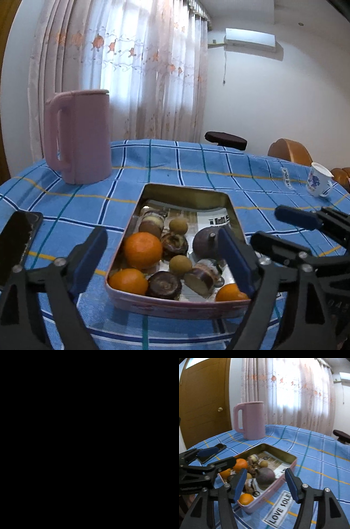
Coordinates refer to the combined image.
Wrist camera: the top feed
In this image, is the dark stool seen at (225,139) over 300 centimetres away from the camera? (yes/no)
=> no
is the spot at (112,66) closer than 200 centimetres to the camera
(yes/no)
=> yes
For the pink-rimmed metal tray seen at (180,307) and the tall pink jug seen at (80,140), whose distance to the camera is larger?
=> the tall pink jug
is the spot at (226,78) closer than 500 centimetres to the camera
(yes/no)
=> yes
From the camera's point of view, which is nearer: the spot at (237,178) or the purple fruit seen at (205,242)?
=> the purple fruit seen at (205,242)
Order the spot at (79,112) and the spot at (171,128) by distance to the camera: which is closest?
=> the spot at (79,112)
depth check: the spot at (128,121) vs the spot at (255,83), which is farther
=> the spot at (255,83)
